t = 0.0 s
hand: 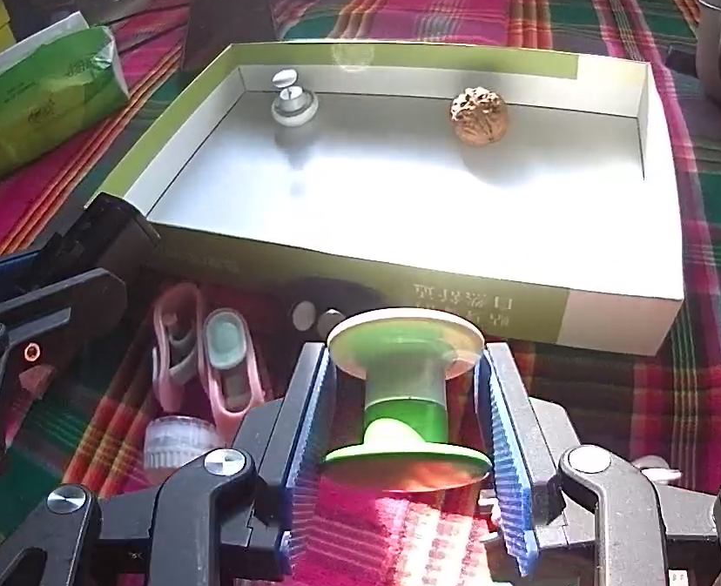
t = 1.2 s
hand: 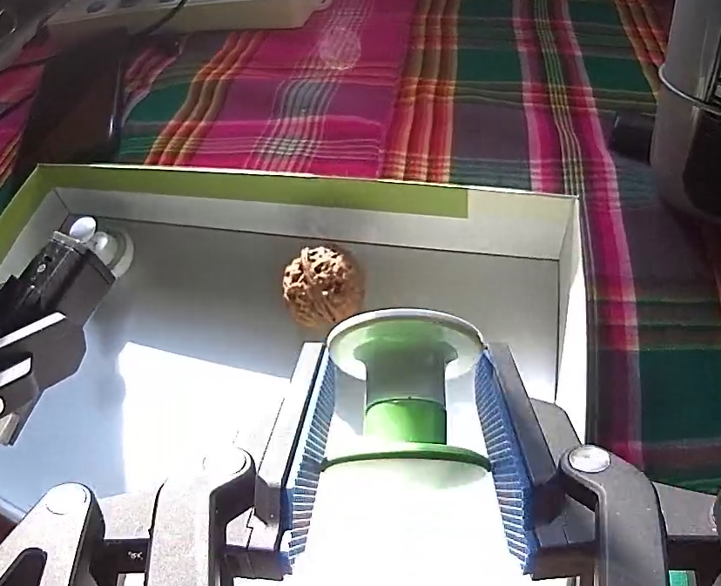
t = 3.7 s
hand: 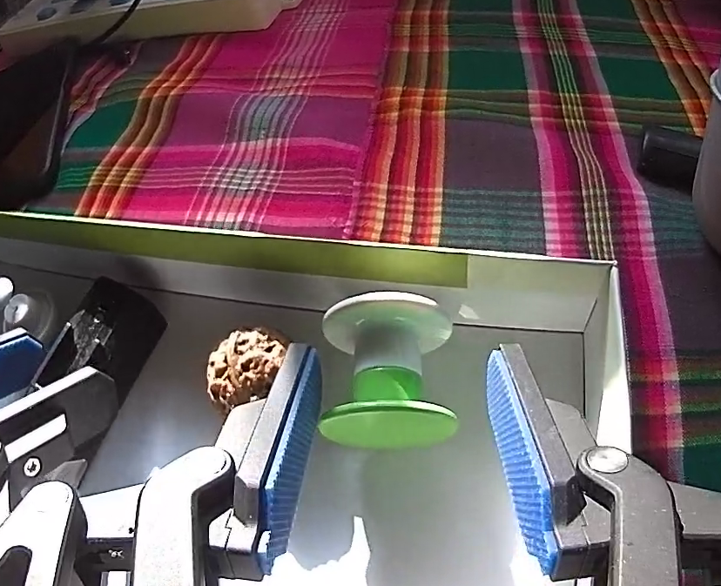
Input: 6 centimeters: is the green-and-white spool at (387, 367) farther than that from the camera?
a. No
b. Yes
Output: b.
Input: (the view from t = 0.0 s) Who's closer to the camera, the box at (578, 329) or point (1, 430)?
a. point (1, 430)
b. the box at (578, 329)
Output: a.
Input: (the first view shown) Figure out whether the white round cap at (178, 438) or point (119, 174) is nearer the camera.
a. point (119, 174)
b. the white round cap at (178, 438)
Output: b.
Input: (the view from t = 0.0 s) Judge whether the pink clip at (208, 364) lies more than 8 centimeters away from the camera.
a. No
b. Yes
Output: b.
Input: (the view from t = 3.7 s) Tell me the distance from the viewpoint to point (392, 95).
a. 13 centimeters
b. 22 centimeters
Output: b.
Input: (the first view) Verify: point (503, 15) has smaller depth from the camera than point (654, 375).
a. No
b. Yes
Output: a.
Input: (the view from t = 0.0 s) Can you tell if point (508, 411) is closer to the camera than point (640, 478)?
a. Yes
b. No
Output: b.
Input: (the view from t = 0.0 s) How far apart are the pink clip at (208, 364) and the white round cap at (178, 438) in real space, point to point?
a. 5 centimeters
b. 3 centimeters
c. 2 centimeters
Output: b.
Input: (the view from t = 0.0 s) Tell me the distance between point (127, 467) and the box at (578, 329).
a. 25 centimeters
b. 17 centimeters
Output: b.
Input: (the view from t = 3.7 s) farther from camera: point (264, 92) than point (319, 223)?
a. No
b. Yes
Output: b.
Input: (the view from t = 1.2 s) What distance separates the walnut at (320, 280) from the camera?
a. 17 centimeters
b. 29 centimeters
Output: a.
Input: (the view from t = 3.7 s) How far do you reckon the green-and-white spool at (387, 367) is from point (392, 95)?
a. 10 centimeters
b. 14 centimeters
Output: b.
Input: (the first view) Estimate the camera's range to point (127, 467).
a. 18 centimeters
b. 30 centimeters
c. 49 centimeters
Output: a.
